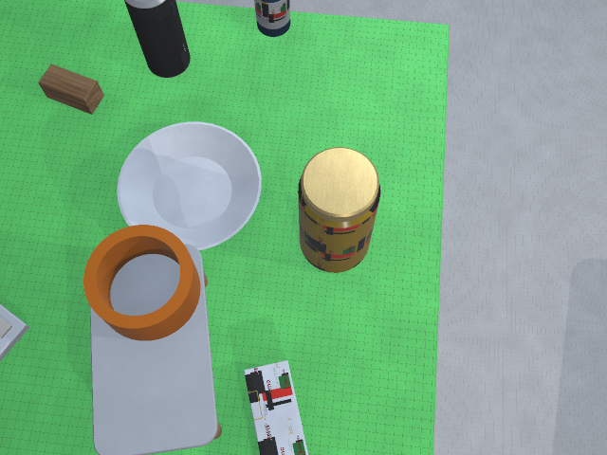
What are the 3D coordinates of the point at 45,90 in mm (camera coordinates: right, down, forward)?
(-303, -161, 814)

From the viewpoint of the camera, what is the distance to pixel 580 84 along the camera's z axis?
5.899 ft

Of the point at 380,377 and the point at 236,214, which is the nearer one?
the point at 380,377

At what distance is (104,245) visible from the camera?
0.64 meters

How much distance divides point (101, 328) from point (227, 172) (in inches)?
9.15

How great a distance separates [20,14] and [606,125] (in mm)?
1426

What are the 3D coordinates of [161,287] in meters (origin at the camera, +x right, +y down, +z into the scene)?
(-0.138, 0.058, 0.671)

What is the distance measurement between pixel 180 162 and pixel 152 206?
62 mm

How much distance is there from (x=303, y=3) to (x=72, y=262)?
1349 mm

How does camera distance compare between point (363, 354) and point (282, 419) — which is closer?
point (282, 419)

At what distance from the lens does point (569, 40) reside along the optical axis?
6.075ft

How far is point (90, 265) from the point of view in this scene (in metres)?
0.63

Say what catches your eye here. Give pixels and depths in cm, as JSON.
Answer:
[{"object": "block", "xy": [71, 89], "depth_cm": 79.8}, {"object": "jar", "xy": [337, 209], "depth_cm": 60.9}]

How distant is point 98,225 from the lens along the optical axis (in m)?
0.77

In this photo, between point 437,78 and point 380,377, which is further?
point 437,78

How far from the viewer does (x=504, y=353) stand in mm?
1533

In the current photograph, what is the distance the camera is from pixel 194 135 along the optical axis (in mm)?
793

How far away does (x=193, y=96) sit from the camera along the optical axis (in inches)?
32.79
